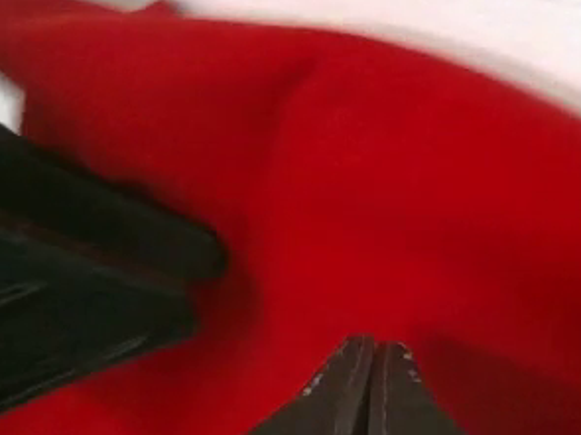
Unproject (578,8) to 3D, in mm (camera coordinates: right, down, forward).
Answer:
(58, -43, 153)

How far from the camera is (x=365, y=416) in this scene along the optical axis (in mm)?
103

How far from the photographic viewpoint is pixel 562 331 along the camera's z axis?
152mm

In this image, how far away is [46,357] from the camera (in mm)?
205

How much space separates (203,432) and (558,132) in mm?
141

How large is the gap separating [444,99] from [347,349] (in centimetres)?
6.6

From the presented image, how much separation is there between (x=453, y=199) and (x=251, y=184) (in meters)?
0.067

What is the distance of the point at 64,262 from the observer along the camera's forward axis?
200 mm

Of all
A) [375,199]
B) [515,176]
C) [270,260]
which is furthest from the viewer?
[270,260]

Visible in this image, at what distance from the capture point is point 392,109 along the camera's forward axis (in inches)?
7.08

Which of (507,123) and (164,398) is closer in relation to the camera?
(507,123)

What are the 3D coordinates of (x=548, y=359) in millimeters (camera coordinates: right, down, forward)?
(54, 30, 155)

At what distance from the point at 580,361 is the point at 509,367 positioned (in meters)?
0.017

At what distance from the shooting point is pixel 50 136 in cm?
25.1

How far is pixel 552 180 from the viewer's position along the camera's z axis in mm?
152

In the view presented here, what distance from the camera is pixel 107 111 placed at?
0.763 feet

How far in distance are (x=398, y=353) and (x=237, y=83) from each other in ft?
0.329

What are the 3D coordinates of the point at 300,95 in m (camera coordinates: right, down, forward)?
(0.003, -0.031, 0.199)

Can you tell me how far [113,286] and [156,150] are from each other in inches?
1.75

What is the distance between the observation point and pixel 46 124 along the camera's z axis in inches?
9.88

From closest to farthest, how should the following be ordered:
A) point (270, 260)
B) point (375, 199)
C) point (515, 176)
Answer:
point (515, 176), point (375, 199), point (270, 260)

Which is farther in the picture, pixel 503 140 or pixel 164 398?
pixel 164 398
